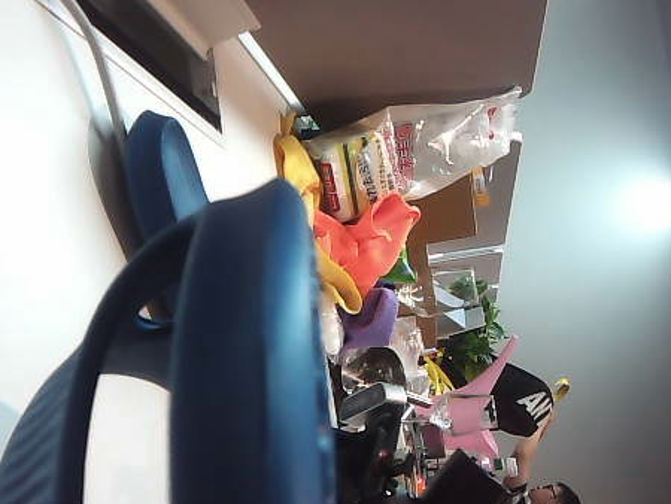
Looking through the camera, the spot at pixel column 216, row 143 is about 654 mm away.
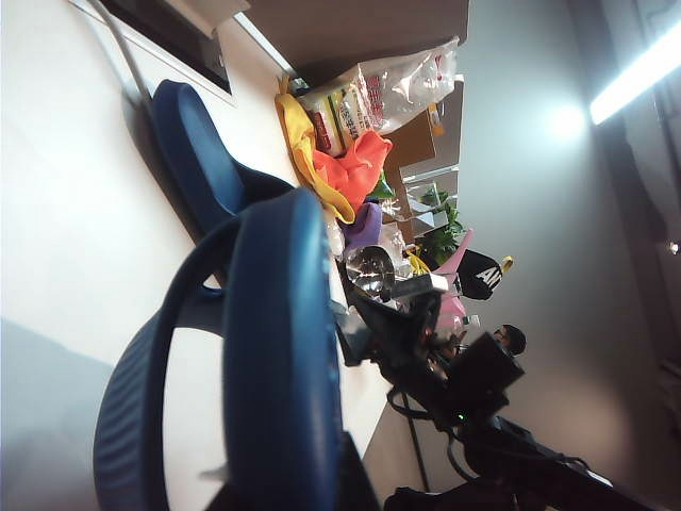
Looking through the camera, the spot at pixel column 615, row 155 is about 4005 mm away.
